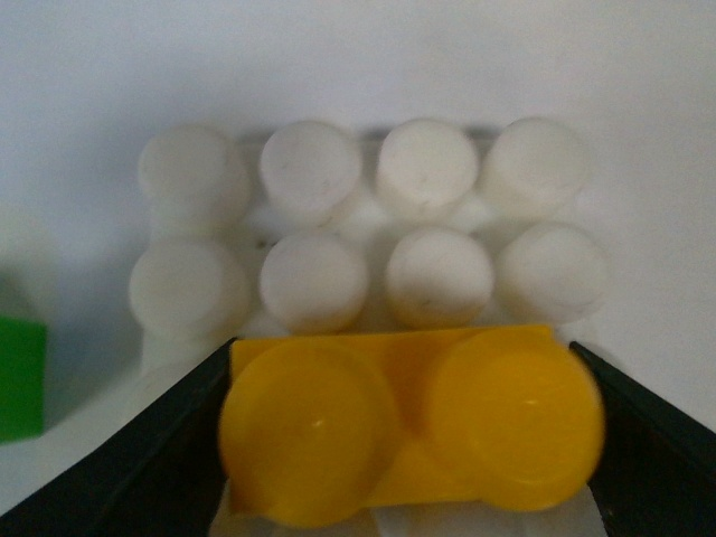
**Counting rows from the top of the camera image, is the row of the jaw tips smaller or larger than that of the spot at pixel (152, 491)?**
smaller

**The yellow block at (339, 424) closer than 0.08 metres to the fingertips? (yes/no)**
yes

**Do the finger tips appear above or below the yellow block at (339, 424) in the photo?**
above

